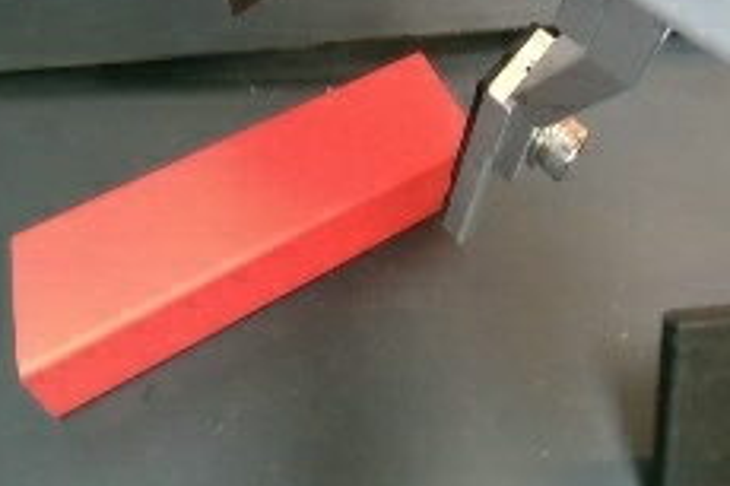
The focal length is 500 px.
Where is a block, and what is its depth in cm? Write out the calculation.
Location: (131, 277)
Opposite edges: (18, 335), (460, 114)
Size in pixels = sqrt((460 - 18)^2 + (335 - 114)^2) = 494 px
Actual size: about 14.7 cm
Distance from the camera = focal length * actual size / size in pixels = 500 * 14.7 / 494 = 14.9 cm
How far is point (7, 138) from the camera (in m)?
0.21
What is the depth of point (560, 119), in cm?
10.2
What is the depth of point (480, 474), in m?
0.14
